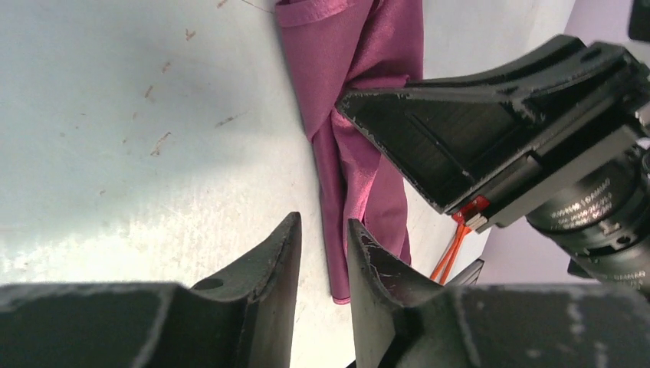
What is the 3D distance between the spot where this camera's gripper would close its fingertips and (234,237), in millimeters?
56

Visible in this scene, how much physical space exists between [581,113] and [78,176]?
0.641 ft

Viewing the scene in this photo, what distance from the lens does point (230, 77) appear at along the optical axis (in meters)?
0.143

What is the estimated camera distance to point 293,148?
0.188m

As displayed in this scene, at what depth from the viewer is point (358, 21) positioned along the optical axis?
15.5cm

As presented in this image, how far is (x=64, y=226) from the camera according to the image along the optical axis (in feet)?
0.376

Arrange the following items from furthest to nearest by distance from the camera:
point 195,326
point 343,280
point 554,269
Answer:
point 554,269 > point 343,280 > point 195,326

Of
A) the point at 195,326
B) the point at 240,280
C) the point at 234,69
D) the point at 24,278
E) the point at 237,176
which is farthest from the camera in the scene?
the point at 237,176

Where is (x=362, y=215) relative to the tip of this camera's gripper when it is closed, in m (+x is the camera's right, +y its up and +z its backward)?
(0.025, -0.002, -0.070)

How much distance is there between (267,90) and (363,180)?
0.252 ft

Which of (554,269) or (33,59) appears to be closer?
(33,59)

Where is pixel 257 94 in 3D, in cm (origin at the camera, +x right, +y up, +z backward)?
(-3.3, 4.3, -15.7)

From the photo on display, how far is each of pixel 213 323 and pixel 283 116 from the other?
0.464 feet

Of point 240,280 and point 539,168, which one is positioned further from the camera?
point 539,168

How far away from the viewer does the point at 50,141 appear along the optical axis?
0.341 ft

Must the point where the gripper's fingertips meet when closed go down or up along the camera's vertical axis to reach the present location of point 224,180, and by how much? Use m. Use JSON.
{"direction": "up", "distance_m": 0.020}

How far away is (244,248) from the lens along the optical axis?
7.29 inches

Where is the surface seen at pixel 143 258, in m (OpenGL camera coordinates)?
(-0.079, -0.032, -0.141)

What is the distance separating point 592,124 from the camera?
0.140m

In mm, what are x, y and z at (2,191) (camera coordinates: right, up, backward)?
(-99, -2, -99)

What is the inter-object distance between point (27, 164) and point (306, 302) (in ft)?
0.648

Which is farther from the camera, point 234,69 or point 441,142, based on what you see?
point 441,142

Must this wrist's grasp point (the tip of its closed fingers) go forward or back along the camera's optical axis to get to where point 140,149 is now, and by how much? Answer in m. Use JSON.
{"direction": "back", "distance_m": 0.024}

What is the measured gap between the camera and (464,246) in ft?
2.006

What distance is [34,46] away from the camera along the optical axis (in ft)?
0.309

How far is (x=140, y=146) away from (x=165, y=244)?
46mm

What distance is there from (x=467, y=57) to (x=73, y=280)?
35.7 centimetres
